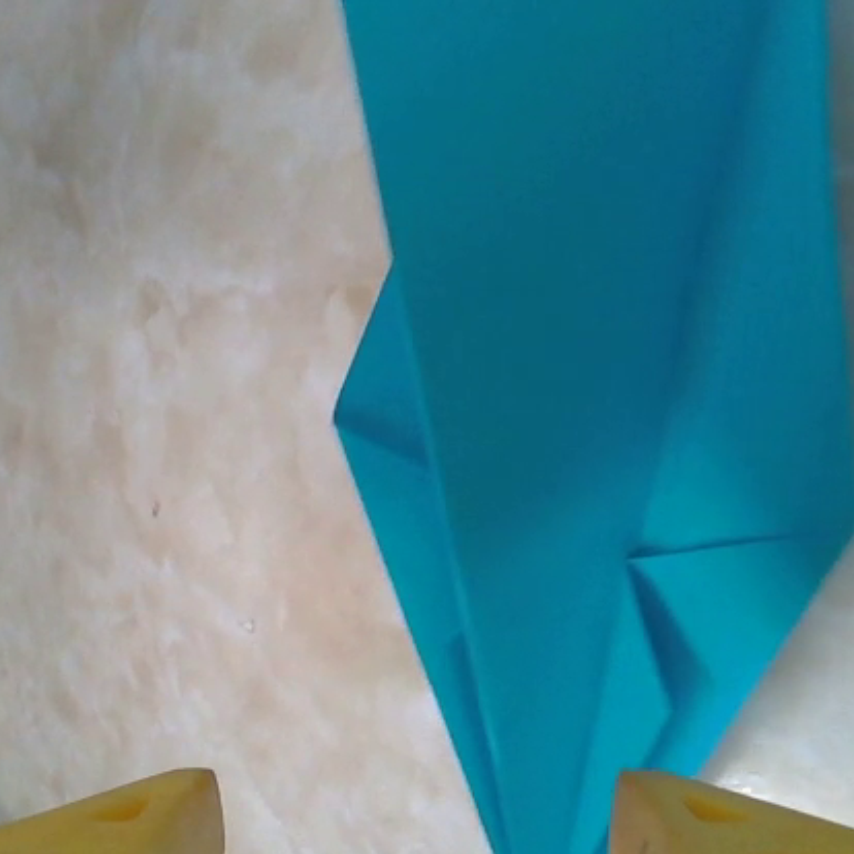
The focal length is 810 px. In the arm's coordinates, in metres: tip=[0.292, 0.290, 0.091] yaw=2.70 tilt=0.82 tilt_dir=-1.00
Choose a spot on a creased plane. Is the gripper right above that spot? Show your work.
Creased plane: at (619, 349)
Going straight down, the gripper lands at: (685, 678)
Error right in the image ≈ -0.006 m
Error up in the image ≈ 0.059 m
Image right, in the arm's axes = (cos(yaw), sin(yaw)) = (cos(2.70), sin(2.70)) = (-0.904, 0.427)
Image up, in the arm's axes = (-sin(yaw), cos(yaw)) = (-0.427, -0.904)
Move = error right * image right + error up * image up = -0.006 * (-0.904, 0.427) + 0.059 * (-0.427, -0.904) = (-0.020, -0.056) m
New position = tip + move = (0.292, 0.290) + (-0.020, -0.056) = (0.272, 0.234) m
Length of the move = sqrt((-0.020)^2 + (-0.056)^2) = 0.059 m
Lined up (within 0.02 m)? 0.059 >= 0.02, so no
